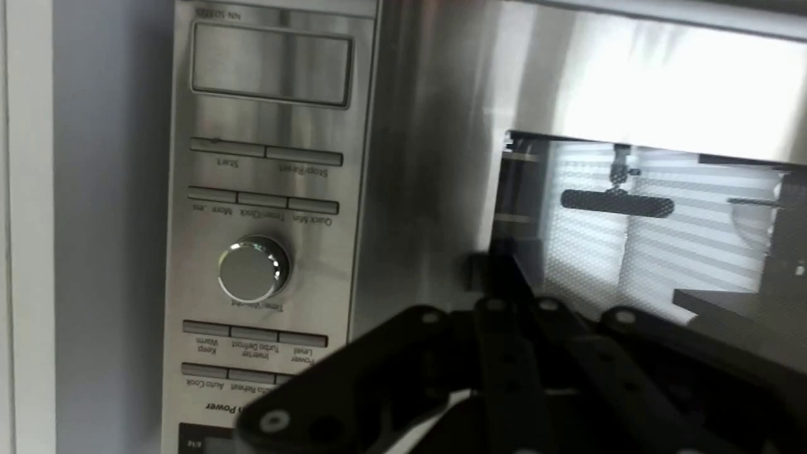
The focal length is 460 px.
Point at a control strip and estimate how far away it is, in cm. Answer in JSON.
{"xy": [271, 126], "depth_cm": 20.5}
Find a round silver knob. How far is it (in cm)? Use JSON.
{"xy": [249, 273], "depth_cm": 20.3}
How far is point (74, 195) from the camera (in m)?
0.215
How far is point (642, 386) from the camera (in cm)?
8.6
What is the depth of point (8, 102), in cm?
19.2
